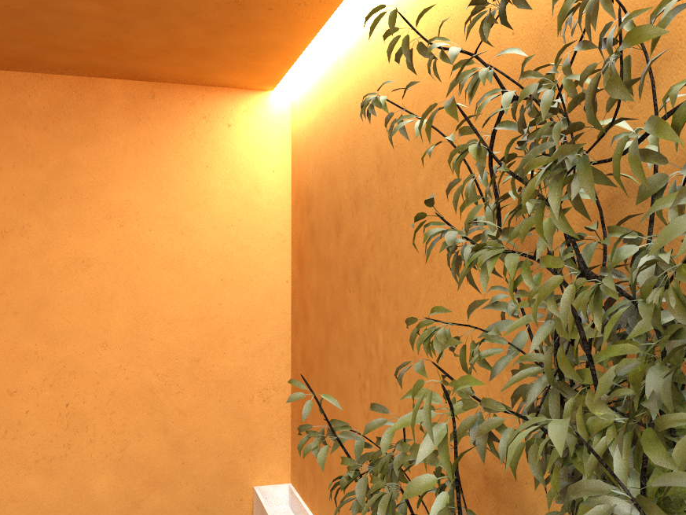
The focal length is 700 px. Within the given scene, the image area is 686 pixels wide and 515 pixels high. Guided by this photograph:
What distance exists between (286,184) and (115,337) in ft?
4.80

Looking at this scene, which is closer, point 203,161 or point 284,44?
point 284,44

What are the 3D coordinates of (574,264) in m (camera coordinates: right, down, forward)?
(0.44, 0.01, 1.32)

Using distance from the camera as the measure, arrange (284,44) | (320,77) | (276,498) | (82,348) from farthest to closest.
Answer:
1. (276,498)
2. (82,348)
3. (320,77)
4. (284,44)

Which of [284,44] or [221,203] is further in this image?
[221,203]

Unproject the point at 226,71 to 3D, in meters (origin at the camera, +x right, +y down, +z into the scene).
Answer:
(-0.69, -1.10, 4.15)

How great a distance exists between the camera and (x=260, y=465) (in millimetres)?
4564

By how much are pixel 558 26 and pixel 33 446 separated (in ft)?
13.1

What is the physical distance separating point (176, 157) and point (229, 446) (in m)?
1.88

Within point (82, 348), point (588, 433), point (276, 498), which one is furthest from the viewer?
point (276, 498)

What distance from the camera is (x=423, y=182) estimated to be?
2.50 metres

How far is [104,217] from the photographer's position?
14.1ft

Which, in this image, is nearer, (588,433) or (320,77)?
(588,433)

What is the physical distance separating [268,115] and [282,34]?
3.73 feet

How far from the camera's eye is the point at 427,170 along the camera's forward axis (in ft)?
8.07

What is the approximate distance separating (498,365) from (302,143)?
10.1 ft

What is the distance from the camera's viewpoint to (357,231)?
3.24 meters

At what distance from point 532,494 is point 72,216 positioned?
337 centimetres

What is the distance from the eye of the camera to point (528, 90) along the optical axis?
1.24m

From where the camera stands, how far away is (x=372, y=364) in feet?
9.94

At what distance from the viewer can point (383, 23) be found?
291cm

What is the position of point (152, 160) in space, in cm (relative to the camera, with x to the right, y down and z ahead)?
(-120, -61, 439)

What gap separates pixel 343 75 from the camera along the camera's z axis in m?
3.49
